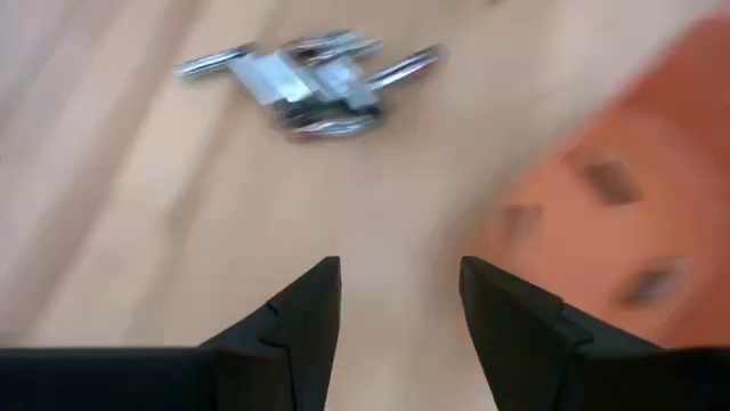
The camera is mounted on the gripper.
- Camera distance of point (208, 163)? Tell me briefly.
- The distance from the camera to point (208, 163) is 0.214 m.
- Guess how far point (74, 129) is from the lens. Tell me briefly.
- The distance between the lens and point (74, 129) is 0.209 m.
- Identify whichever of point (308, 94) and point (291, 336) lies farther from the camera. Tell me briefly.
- Of point (308, 94) and point (291, 336), the more distant from the viewpoint is point (308, 94).
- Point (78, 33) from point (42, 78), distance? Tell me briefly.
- The estimated distance from point (42, 78) to point (78, 33) is 0.034 m.
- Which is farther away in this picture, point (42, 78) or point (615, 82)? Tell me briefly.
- From the camera's viewpoint, the farther of point (42, 78) and point (615, 82) is point (615, 82).
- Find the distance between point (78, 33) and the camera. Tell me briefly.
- Along the camera's viewing axis, point (78, 33) is 0.223 m out.
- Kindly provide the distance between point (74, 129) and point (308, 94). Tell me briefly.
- In the real scene, point (74, 129) and point (308, 94) are separated by 0.134 m, point to point.
